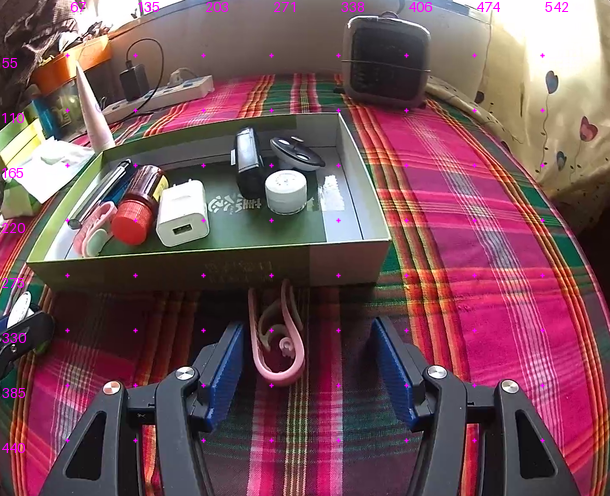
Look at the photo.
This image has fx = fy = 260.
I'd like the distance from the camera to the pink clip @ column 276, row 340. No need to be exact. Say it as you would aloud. Five inches.
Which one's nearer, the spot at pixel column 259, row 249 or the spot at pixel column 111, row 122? The spot at pixel column 259, row 249.
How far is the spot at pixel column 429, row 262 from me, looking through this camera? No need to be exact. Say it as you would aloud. Six inches.
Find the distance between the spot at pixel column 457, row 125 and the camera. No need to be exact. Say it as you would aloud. Twelve inches.
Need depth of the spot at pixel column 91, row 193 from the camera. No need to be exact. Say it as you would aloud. Six inches.
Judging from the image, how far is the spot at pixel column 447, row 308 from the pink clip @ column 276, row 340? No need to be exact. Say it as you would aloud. Four inches.
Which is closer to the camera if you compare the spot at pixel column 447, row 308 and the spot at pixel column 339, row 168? The spot at pixel column 447, row 308.
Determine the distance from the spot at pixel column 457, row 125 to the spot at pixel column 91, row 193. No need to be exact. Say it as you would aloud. Seventeen inches.
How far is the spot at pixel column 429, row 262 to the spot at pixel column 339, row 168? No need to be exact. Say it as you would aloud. Four inches.
